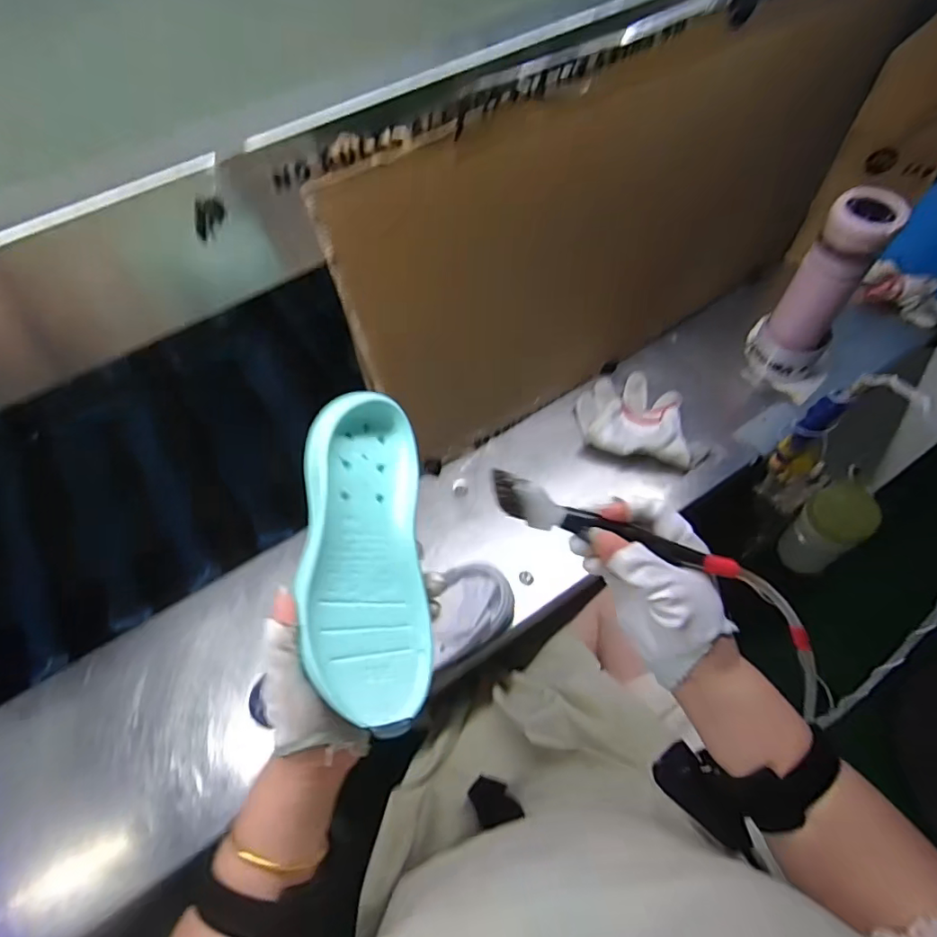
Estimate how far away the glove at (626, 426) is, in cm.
68.5
